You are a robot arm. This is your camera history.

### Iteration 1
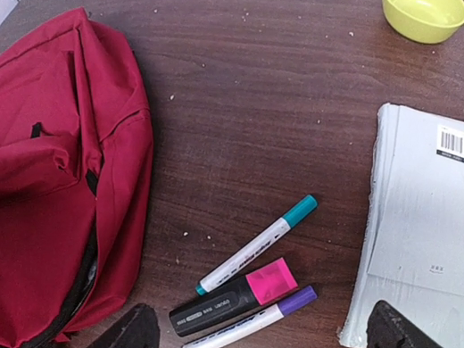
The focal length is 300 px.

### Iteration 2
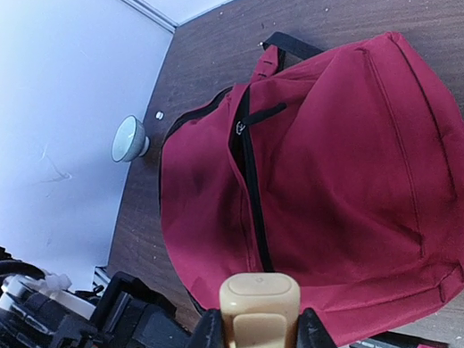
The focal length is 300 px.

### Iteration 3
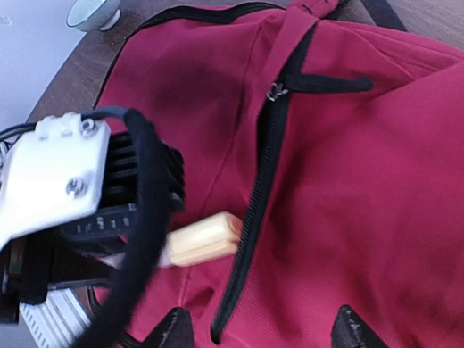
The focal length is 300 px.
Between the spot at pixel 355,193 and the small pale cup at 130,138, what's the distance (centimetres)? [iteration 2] 58.4 cm
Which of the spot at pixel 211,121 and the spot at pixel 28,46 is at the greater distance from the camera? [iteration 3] the spot at pixel 28,46
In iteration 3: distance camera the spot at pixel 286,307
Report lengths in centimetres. 15.1 cm
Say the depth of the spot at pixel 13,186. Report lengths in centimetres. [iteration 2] 57.3 cm
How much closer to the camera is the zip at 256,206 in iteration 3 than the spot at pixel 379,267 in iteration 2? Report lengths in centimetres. 9.8 cm
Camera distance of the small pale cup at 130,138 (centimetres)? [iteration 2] 70.0 cm
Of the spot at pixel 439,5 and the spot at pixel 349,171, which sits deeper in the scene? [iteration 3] the spot at pixel 439,5
